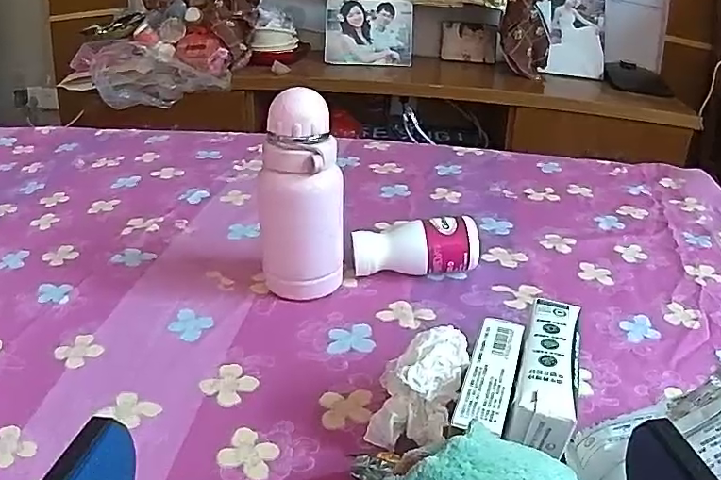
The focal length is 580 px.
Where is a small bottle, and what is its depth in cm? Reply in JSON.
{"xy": [422, 245], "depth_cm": 49.4}
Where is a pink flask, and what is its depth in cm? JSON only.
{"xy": [301, 190], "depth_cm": 43.2}
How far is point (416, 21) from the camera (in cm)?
166.3
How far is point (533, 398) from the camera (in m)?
0.309
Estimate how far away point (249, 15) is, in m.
1.509
